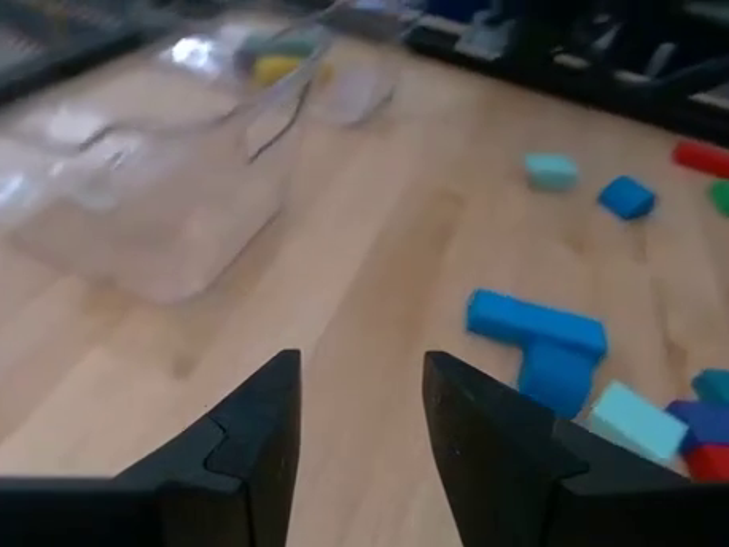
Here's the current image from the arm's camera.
1. which is further from the gripper's fingertips, the blue block @ (511, 320) or the light-blue cube @ (551, 169)? select one.
A: the blue block
B: the light-blue cube
B: the light-blue cube
2. is the teal block @ (629, 422) left or right of the blue block @ (511, 320) in this picture?
A: right
B: left
A: right
3. Measured from the camera, is the teal block @ (629, 422) closer or farther than the light-blue cube @ (551, 169)?
A: farther
B: closer
B: closer
4. If the gripper has to get closer to the teal block @ (629, 422), which way should it move vertically in the image, down or up?
A: down
B: up
A: down
